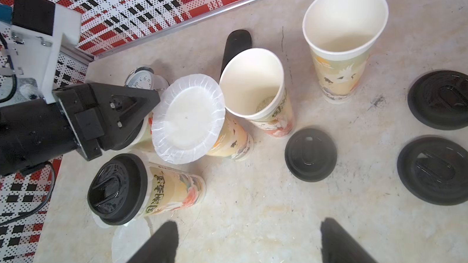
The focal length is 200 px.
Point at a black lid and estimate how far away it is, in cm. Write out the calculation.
Location: (447, 98)
Endpoints: (443, 129), (451, 70)
Apparent size = sqrt((451 - 443)**2 + (129 - 70)**2) = 60 px
Real size ~ 8.7 cm
Distance = focal length * real size / apparent size = 200 * 8.7 / 60 = 29.0 cm
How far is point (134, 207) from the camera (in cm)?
26.2
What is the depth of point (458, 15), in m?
0.336
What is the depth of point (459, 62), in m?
0.319
